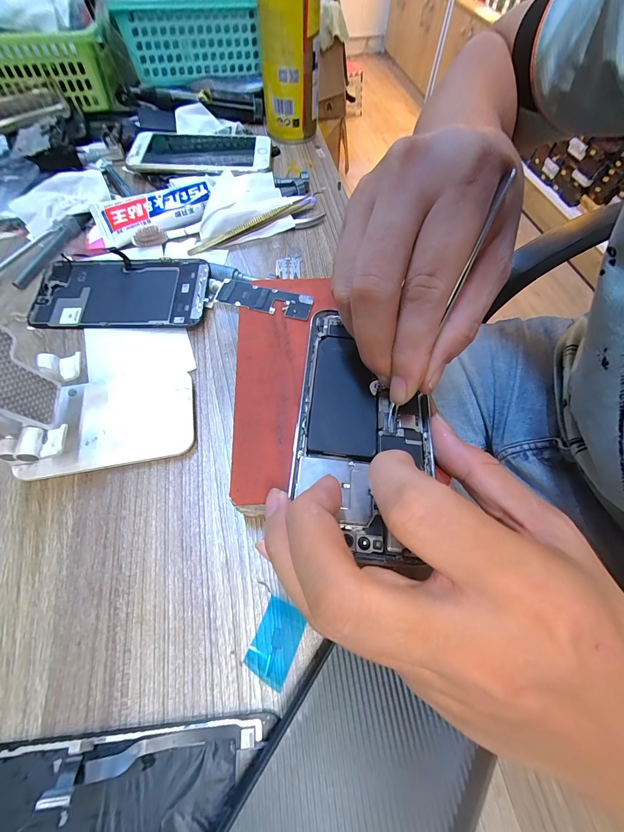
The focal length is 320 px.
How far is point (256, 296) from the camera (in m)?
0.220
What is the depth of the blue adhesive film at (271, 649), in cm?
16.4
